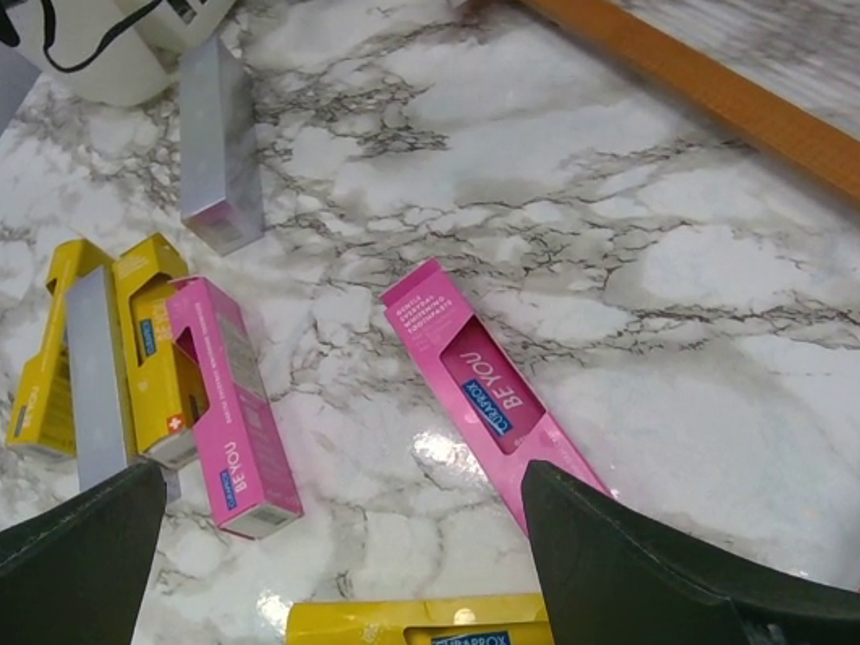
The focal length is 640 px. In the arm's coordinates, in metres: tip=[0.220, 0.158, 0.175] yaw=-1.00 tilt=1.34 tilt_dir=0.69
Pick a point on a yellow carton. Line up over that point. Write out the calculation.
Yellow carton: at (426, 644)
Going straight down, the gripper lands at: (516, 576)
Gap right in the picture ≈ -0.031 m
Gap up in the picture ≈ -0.029 m
Picture right, in the arm's axes = (cos(yaw), sin(yaw)) = (cos(-1.00), sin(-1.00)) = (0.540, -0.841)
Picture up, in the arm's axes = (-sin(yaw), cos(yaw)) = (0.841, 0.540)
Move = gap right * picture right + gap up * picture up = -0.031 * (0.540, -0.841) + (-0.029) * (0.841, 0.540) = (-0.041, 0.010) m
New position = tip + move = (0.220, 0.158) + (-0.041, 0.010) = (0.179, 0.168) m
Distance to move = sqrt((-0.041)^2 + 0.010^2) = 0.042 m
Lined up before the move (within 0.02 m)? 0.042 >= 0.02, so no
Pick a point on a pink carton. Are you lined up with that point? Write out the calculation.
Pink carton: at (491, 389)
Going straight down, the gripper lands at: (516, 576)
Gap right in the picture ≈ 0.004 m
Gap up in the picture ≈ 0.078 m
Picture right, in the arm's axes = (cos(yaw), sin(yaw)) = (cos(-1.00), sin(-1.00)) = (0.540, -0.841)
Picture up, in the arm's axes = (-sin(yaw), cos(yaw)) = (0.841, 0.540)
Move = gap right * picture right + gap up * picture up = 0.004 * (0.540, -0.841) + 0.078 * (0.841, 0.540) = (0.068, 0.039) m
New position = tip + move = (0.220, 0.158) + (0.068, 0.039) = (0.288, 0.197) m
Distance to move = sqrt(0.068^2 + 0.039^2) = 0.078 m
Lined up (within 0.02 m)? 0.078 >= 0.02, so no
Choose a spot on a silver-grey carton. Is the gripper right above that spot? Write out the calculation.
Silver-grey carton: at (102, 381)
Going straight down, the gripper lands at: (516, 576)
Gap right in the picture ≈ -0.230 m
Gap up in the picture ≈ 0.127 m
Picture right, in the arm's axes = (cos(yaw), sin(yaw)) = (cos(-1.00), sin(-1.00)) = (0.540, -0.841)
Picture up, in the arm's axes = (-sin(yaw), cos(yaw)) = (0.841, 0.540)
Move = gap right * picture right + gap up * picture up = -0.230 * (0.540, -0.841) + 0.127 * (0.841, 0.540) = (-0.017, 0.262) m
New position = tip + move = (0.220, 0.158) + (-0.017, 0.262) = (0.203, 0.420) m
Distance to move = sqrt((-0.017)^2 + 0.262^2) = 0.263 m
Lined up (within 0.02 m)? 0.263 >= 0.02, so no
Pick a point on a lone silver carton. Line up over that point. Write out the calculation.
Lone silver carton: at (219, 146)
Going straight down, the gripper lands at: (516, 576)
Gap right in the picture ≈ -0.156 m
Gap up in the picture ≈ 0.283 m
Picture right, in the arm's axes = (cos(yaw), sin(yaw)) = (cos(-1.00), sin(-1.00)) = (0.540, -0.841)
Picture up, in the arm's axes = (-sin(yaw), cos(yaw)) = (0.841, 0.540)
Move = gap right * picture right + gap up * picture up = -0.156 * (0.540, -0.841) + 0.283 * (0.841, 0.540) = (0.154, 0.284) m
New position = tip + move = (0.220, 0.158) + (0.154, 0.284) = (0.374, 0.442) m
Distance to move = sqrt(0.154^2 + 0.284^2) = 0.323 m
Lined up before the move (within 0.02 m)? 0.323 >= 0.02, so no
